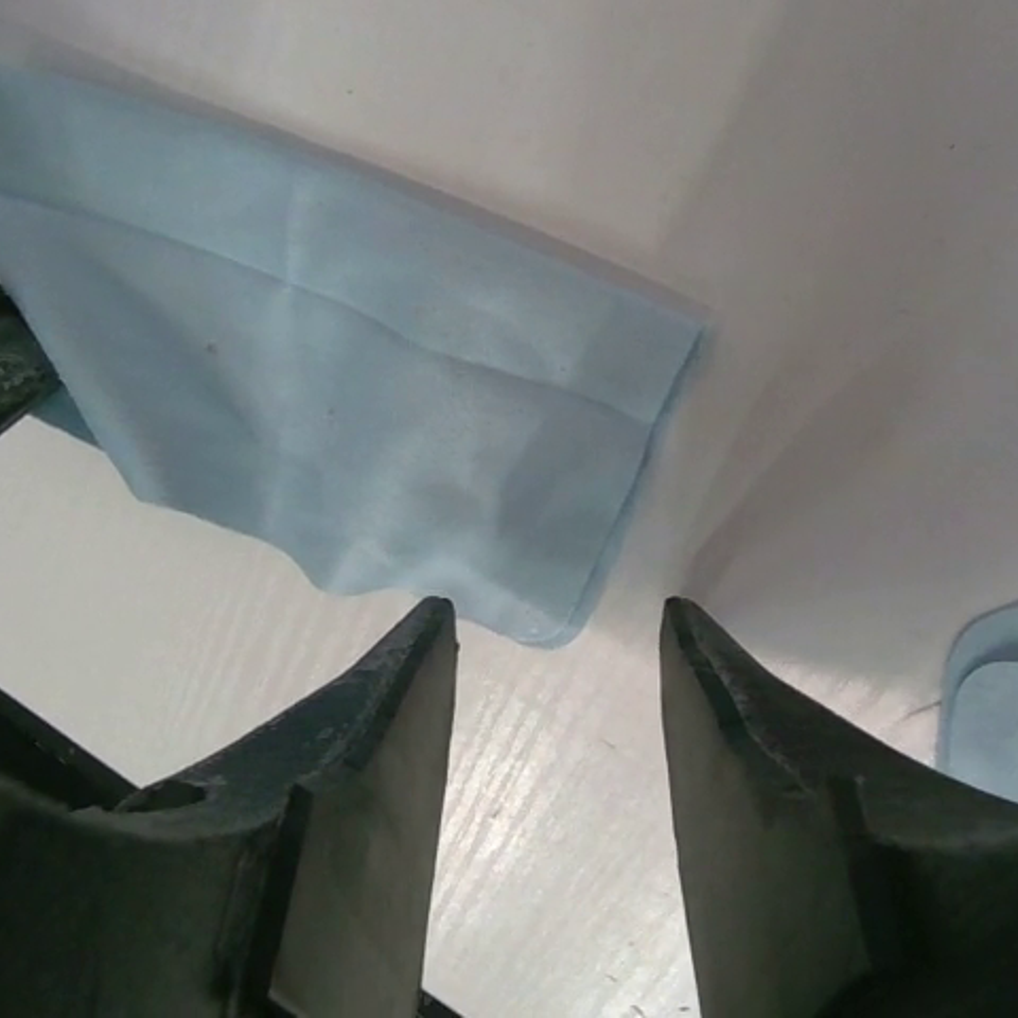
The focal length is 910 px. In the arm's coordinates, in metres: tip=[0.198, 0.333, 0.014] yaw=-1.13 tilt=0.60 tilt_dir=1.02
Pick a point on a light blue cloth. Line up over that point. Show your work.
Light blue cloth: pixel (370, 382)
Spot straight below the gripper: (574, 590)
Gap right in the picture: about -0.037 m
Gap up in the picture: about 0.033 m
Picture right, in the arm's axes = (cos(yaw), sin(yaw)) = (cos(-1.13), sin(-1.13)) = (0.427, -0.904)
Picture up, in the arm's axes = (-sin(yaw), cos(yaw)) = (0.904, 0.427)
Move = gap right * picture right + gap up * picture up = -0.037 * (0.427, -0.904) + 0.033 * (0.904, 0.427) = (0.014, 0.048) m
New position = tip + move = (0.198, 0.333) + (0.014, 0.048) = (0.212, 0.381) m
Distance to move = sqrt(0.014^2 + 0.048^2) = 0.050 m
Lined up before the move (within 0.02 m)? 0.050 >= 0.02, so no
